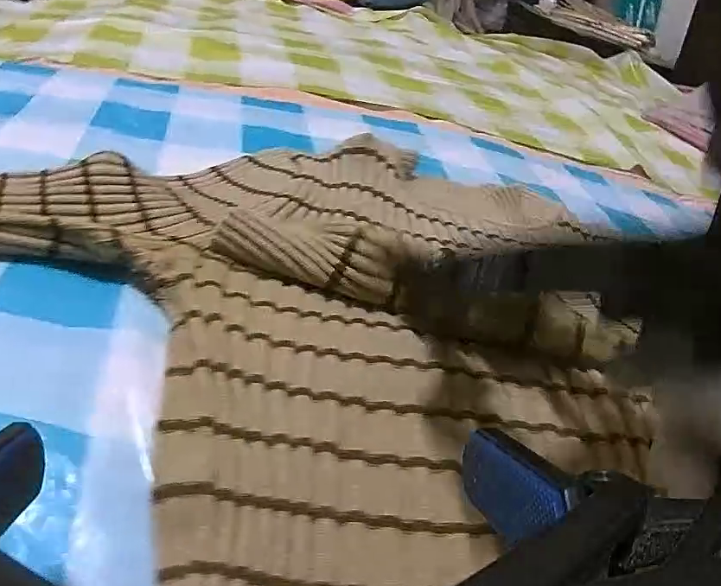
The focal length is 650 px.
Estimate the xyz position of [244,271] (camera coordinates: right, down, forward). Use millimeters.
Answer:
(-52, -10, 288)

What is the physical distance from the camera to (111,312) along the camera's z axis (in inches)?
9.84

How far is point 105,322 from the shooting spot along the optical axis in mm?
244

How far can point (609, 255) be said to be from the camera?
16.7cm

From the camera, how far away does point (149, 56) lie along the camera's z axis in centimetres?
58.4

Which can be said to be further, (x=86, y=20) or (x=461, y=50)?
(x=461, y=50)

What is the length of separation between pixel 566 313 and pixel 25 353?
23.2 centimetres

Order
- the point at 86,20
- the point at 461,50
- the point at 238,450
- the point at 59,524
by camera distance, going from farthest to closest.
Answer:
the point at 461,50 > the point at 86,20 > the point at 238,450 > the point at 59,524

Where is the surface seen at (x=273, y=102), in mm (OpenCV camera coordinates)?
(-73, -168, 547)

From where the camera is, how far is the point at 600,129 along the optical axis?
0.80 m

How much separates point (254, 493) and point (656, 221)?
1.757ft

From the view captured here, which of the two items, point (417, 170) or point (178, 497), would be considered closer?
point (178, 497)

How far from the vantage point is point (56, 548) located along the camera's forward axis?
0.16 m

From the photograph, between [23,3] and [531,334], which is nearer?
[531,334]

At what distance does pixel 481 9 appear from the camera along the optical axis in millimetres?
1958

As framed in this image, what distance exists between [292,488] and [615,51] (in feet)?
5.22

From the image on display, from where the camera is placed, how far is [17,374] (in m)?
0.20

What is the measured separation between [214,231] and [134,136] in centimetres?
15.7

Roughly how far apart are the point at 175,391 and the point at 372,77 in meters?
0.55

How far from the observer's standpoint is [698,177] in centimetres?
80.8

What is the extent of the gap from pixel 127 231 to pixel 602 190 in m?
0.49

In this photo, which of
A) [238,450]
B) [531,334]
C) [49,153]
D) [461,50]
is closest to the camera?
[238,450]

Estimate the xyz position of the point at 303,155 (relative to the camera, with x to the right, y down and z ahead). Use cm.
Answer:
(-3.6, -8.9, 41.3)
